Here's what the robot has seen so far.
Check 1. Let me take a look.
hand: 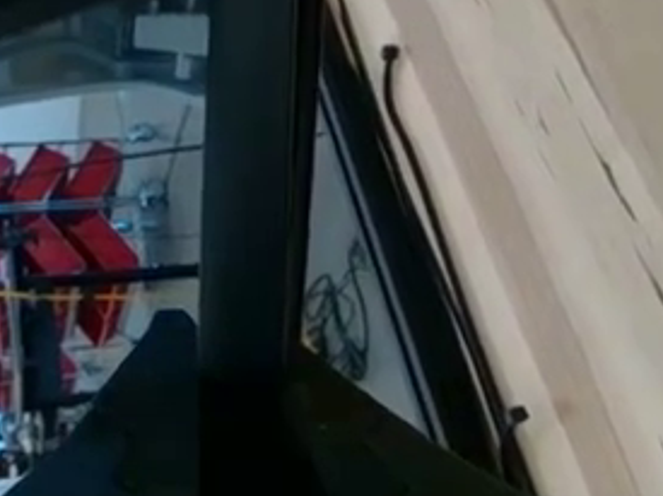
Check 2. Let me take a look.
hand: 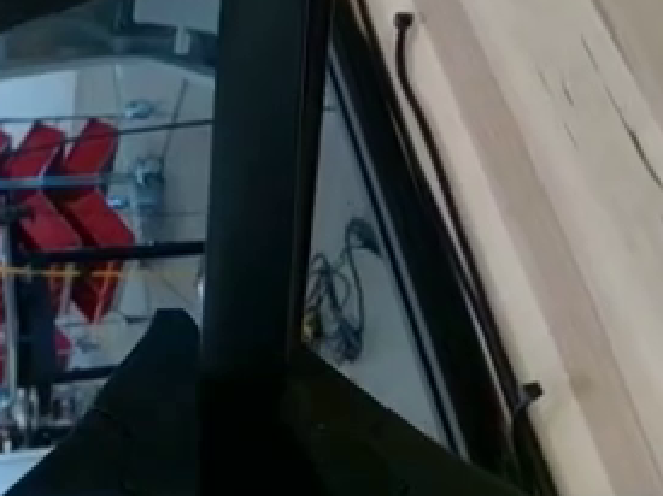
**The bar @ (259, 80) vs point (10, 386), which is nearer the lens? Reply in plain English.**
The bar @ (259, 80) is the nearer one.

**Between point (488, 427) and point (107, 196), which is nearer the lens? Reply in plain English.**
Going with point (488, 427).

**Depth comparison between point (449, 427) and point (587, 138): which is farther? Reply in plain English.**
My answer is point (449, 427).

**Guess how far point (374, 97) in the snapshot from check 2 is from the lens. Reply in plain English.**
I'd estimate 43.8 centimetres.

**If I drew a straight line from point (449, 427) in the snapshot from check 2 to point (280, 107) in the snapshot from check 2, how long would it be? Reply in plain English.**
The distance is about 31.4 centimetres.

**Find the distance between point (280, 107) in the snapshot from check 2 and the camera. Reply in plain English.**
Approximately 8.1 centimetres.

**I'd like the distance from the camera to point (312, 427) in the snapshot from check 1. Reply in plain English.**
7.3 centimetres.

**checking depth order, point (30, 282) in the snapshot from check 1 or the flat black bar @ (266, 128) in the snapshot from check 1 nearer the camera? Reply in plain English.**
The flat black bar @ (266, 128) in the snapshot from check 1 is in front.

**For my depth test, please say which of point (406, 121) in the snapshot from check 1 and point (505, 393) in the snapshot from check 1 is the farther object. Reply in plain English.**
I'd go with point (406, 121) in the snapshot from check 1.

